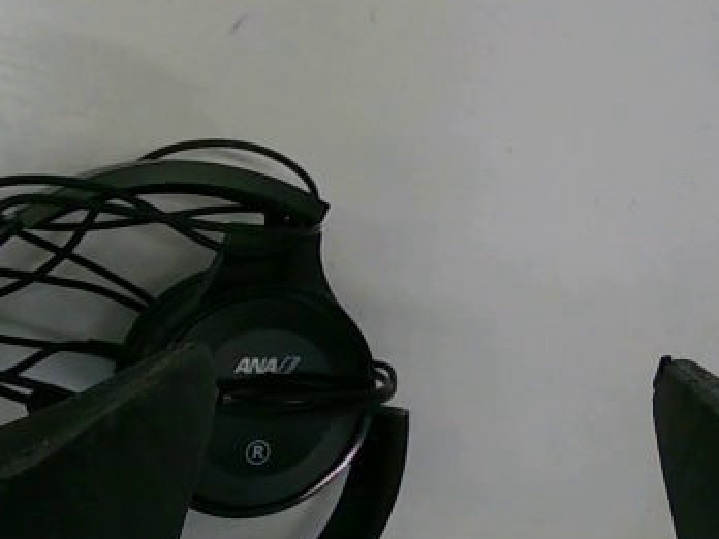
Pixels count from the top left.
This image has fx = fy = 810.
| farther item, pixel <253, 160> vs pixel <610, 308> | Pixel <610, 308> |
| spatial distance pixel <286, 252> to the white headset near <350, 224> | White headset not found |
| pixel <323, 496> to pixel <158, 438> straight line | 0.191m |
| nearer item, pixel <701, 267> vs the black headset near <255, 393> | The black headset near <255, 393> |
